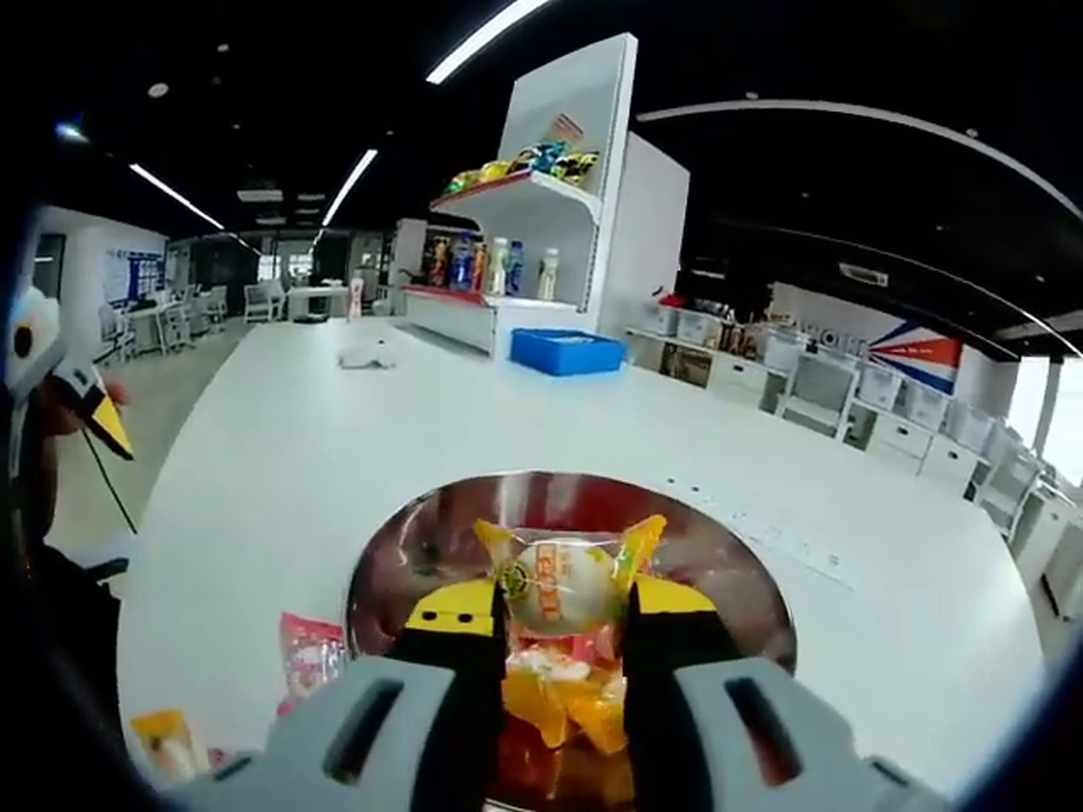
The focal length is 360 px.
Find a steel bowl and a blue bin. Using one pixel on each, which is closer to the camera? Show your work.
Steel bowl: pixel (427, 548), depth: about 17.0 cm
Blue bin: pixel (550, 351), depth: about 85.5 cm
Depths: 17.0 < 85.5
Answer: steel bowl
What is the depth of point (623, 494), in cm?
22.5
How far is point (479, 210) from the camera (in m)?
1.185
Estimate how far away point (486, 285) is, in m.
1.008
